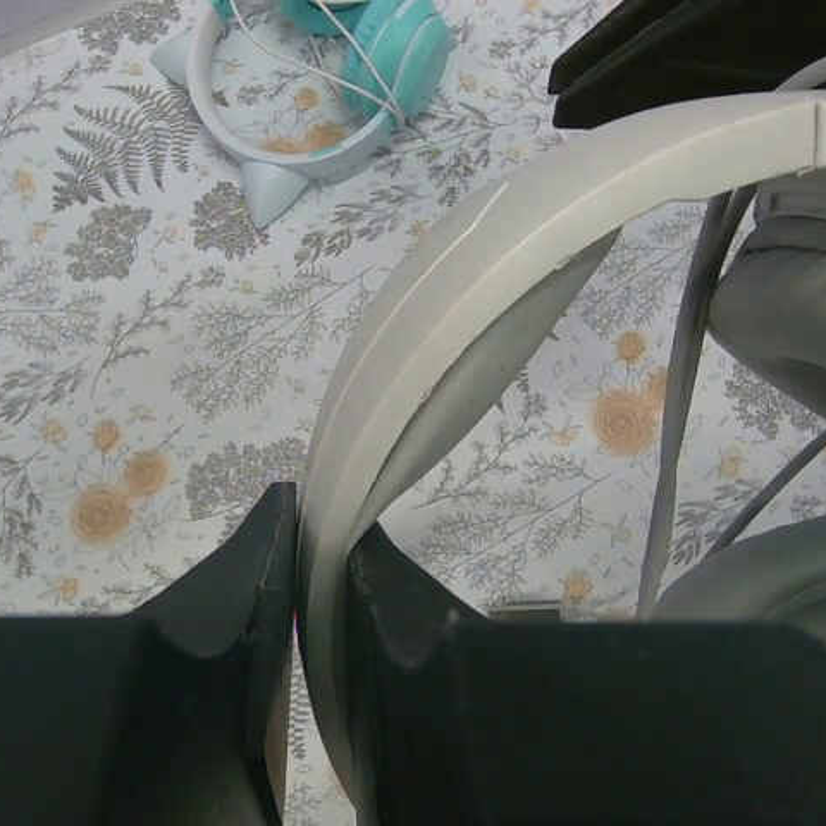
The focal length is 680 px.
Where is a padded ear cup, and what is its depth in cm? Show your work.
Pixel: (801, 300)
Edges: (797, 217), (797, 400)
Size in pixels = 400 - 217 = 183 px
Real size ≈ 3.8 cm
Depth = focal length * real size / size in pixels = 680 * 3.8 / 183 = 14.1 cm
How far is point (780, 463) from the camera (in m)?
0.46
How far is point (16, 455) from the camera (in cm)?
47.0
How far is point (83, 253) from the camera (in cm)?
49.7
